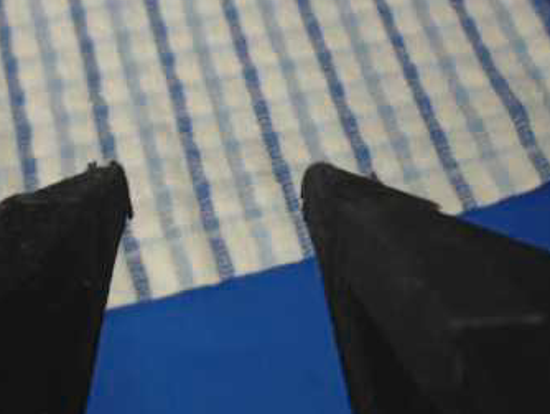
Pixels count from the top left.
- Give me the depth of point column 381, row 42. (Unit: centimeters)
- That's 38.0 cm.
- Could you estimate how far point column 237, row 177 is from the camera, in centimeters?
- Around 35.5 cm.
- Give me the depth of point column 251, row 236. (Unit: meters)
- Around 0.347 m.
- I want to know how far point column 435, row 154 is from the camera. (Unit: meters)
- Close to 0.364 m.
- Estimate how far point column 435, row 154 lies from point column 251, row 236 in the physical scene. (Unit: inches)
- My estimate is 2.8 in.
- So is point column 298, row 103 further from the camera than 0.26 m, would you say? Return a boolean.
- True
